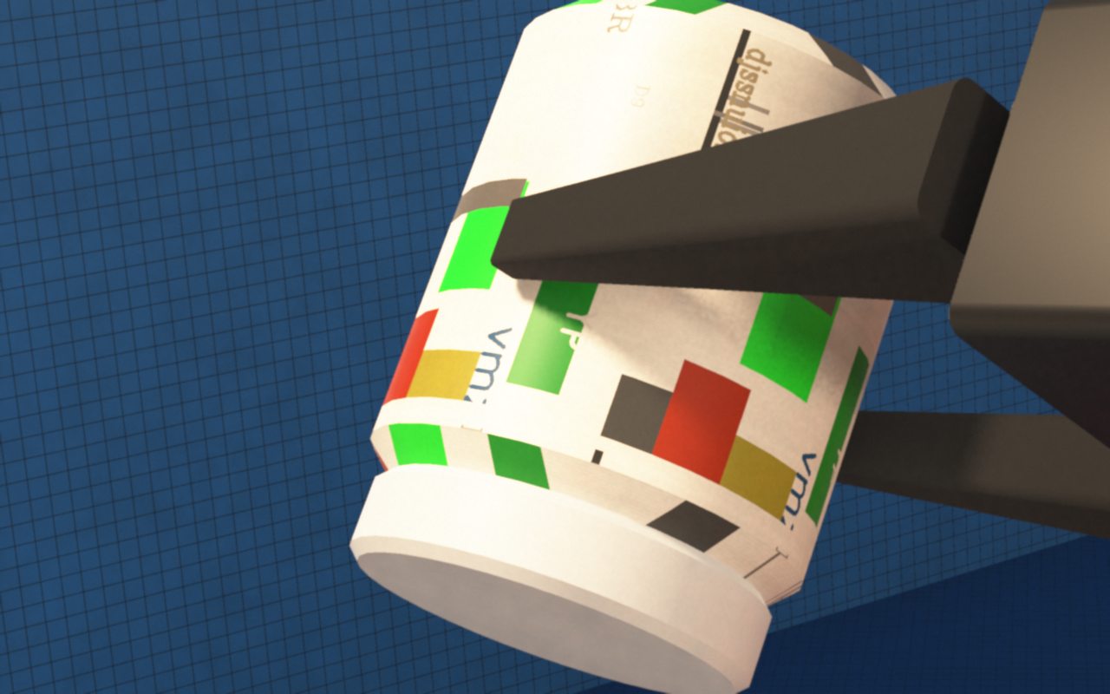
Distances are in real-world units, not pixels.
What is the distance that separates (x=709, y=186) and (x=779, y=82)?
0.204 ft

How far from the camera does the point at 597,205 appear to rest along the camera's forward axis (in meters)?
0.37

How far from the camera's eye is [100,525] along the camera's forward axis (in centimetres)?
257.5

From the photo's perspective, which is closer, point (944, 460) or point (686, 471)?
point (686, 471)

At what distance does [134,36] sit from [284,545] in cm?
56.5

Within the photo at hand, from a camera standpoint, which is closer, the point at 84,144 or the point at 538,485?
the point at 538,485

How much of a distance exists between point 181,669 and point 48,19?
0.69m

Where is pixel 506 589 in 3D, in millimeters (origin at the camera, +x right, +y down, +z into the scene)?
(-8, 38, 392)

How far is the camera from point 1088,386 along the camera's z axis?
0.973 feet

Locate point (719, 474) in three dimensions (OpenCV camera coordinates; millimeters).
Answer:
(25, 19, 387)

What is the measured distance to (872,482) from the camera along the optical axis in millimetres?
433

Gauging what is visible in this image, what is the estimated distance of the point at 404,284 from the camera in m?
2.71

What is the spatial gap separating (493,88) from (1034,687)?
2.962 ft

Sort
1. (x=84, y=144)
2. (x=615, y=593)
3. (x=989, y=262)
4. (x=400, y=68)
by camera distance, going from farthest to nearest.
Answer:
(x=400, y=68), (x=84, y=144), (x=615, y=593), (x=989, y=262)

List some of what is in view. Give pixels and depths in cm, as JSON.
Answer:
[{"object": "jar", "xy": [621, 403], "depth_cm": 38.5}]

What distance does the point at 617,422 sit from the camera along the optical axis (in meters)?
0.38

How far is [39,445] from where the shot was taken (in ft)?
8.28

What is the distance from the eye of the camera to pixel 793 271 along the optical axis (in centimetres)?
33.7
